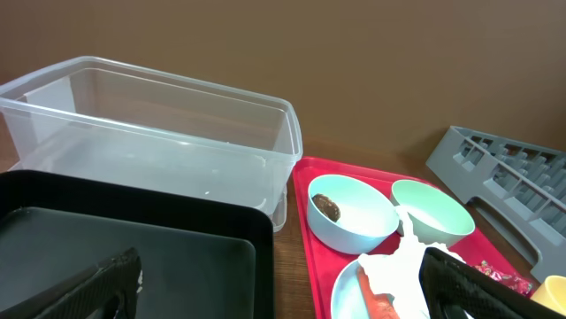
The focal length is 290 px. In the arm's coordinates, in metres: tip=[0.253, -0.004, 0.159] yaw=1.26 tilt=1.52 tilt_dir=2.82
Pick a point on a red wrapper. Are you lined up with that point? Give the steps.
Red wrapper: pixel (514, 280)
Spot straight below the gripper: below the image
Error right in the image: about 0.352 m
Error up in the image: about 0.180 m
Image right, in the arm's axes = (cos(yaw), sin(yaw)) = (cos(1.26), sin(1.26)) = (0.306, 0.952)
Image up, in the arm's axes = (-sin(yaw), cos(yaw)) = (-0.952, 0.306)
Move = error right * image right + error up * image up = 0.352 * (0.306, 0.952) + 0.180 * (-0.952, 0.306) = (-0.064, 0.390) m
Goal = tip + move = (0.253, -0.004) + (-0.064, 0.390) = (0.189, 0.386) m
Length of the move = sqrt((-0.064)^2 + 0.390^2) = 0.395 m
Lined up (within 0.02 m)? 0.395 >= 0.02, so no
